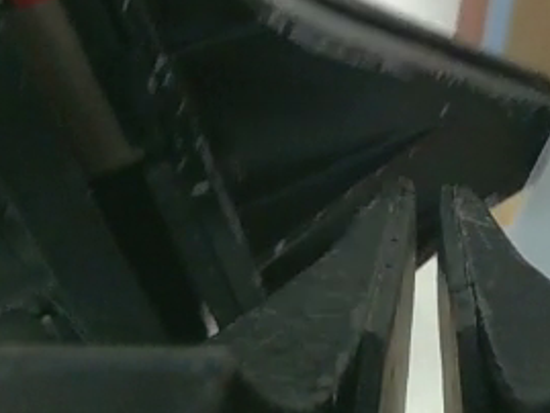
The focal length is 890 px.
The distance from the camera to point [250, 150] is sixteen centimetres.
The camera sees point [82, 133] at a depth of fourteen centimetres.
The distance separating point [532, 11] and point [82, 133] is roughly thirteen centimetres.
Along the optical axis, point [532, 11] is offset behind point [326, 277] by twelve centimetres.
